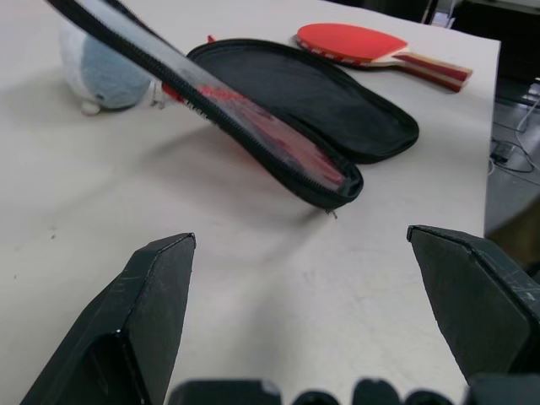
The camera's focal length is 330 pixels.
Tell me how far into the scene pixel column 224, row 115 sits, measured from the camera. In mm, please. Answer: ~151 millimeters
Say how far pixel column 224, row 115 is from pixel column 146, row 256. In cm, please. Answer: ~9.1 centimeters
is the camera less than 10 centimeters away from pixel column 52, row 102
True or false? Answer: false
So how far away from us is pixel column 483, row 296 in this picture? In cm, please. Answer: ~7.0 centimeters
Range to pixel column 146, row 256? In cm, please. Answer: ~7.7 centimeters
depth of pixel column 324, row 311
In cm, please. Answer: ~16.7 centimeters
